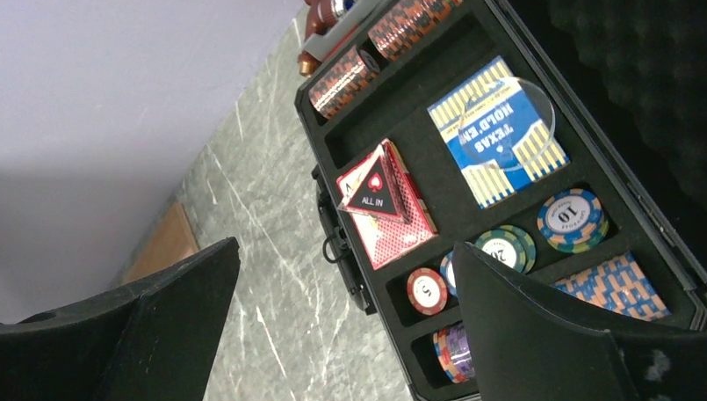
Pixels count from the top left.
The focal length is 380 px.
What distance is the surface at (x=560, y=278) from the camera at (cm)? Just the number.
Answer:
24.4
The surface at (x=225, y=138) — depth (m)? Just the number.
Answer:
0.580
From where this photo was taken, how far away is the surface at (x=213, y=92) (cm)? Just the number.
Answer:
54.2
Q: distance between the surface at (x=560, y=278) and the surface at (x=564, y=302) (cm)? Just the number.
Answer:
18.5
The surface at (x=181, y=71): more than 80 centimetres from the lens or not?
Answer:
no
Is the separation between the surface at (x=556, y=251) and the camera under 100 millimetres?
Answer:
no
